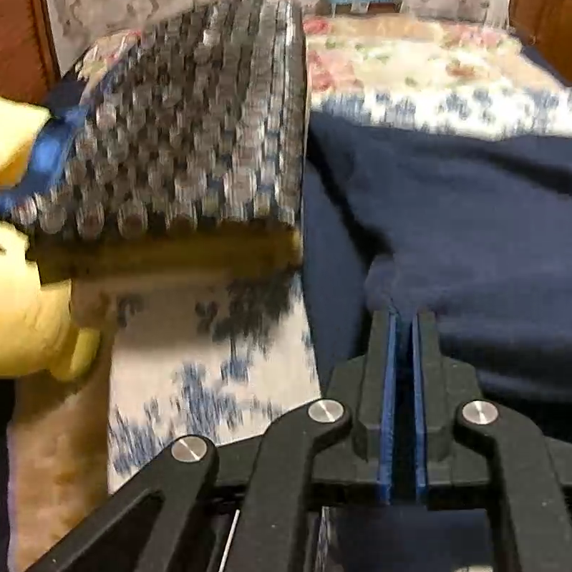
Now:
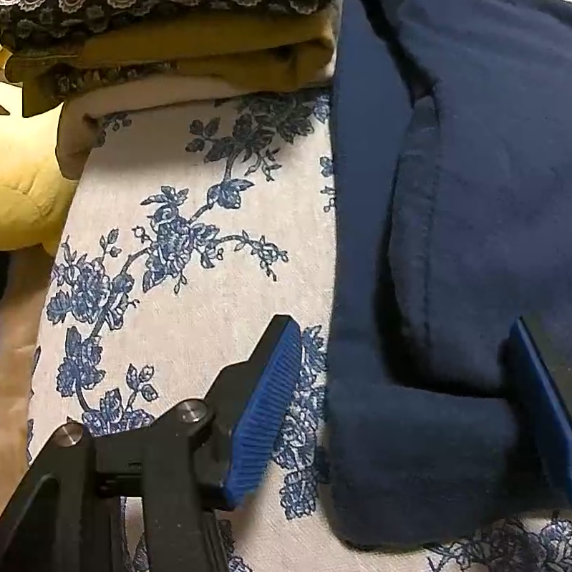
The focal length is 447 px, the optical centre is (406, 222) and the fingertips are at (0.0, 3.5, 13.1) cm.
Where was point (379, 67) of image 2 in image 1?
[336, 232]
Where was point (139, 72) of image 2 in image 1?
[145, 265]
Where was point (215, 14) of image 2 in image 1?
[207, 237]
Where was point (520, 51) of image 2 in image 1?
[454, 204]
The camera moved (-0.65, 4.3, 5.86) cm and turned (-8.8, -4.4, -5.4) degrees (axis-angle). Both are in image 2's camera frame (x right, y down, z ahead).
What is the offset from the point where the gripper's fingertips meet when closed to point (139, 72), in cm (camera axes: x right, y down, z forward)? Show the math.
Same point in image 1: (145, 265)
Lens distortion: too large to triangulate
Estimated depth ~ 16.0 cm
Right of the camera ~ -11.5 cm
Down from the camera ~ -6.5 cm
From the fingertips = (right, down, depth) - fingertips = (-11.5, -6.5, 16.0) - (0.0, 3.5, 13.1) = (-11.5, -10.0, 2.9) cm
Between the fingers? no
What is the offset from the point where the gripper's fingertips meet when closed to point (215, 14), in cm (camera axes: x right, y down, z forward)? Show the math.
Same point in image 1: (207, 237)
Lens distortion: too large to triangulate
Estimated depth ~ 13.8 cm
Right of the camera ~ -6.9 cm
Down from the camera ~ -7.5 cm
From the fingertips = (right, down, depth) - fingertips = (-6.9, -7.5, 13.8) - (0.0, 3.5, 13.1) = (-6.9, -11.0, 0.7) cm
Between the fingers? no
